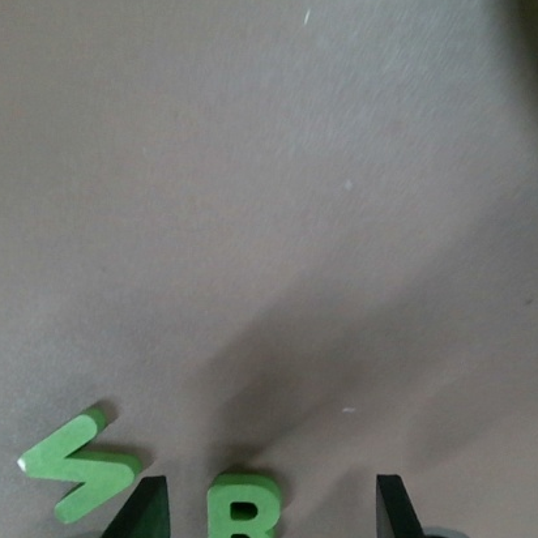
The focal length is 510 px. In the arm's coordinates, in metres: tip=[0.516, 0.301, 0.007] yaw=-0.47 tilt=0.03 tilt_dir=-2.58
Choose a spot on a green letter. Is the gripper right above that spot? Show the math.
Green letter: pixel (244, 502)
Where the gripper would land: (273, 481)
Gap right in the image: about -0.009 m
Gap up in the image: about -0.006 m
Image right, in the arm's axes = (cos(yaw), sin(yaw)) = (cos(-0.47), sin(-0.47)) = (0.892, -0.453)
Image up, in the arm's axes = (-sin(yaw), cos(yaw)) = (0.453, 0.892)
Move = gap right * image right + gap up * image up = -0.009 * (0.892, -0.453) + (-0.006) * (0.453, 0.892) = (-0.011, -0.001) m
Target = tip + move = (0.516, 0.301) + (-0.011, -0.001) = (0.505, 0.300) m
Length of the move = sqrt((-0.011)^2 + (-0.001)^2) = 0.011 m
Lined up (within 0.02 m)? 0.011 < 0.02, so yes
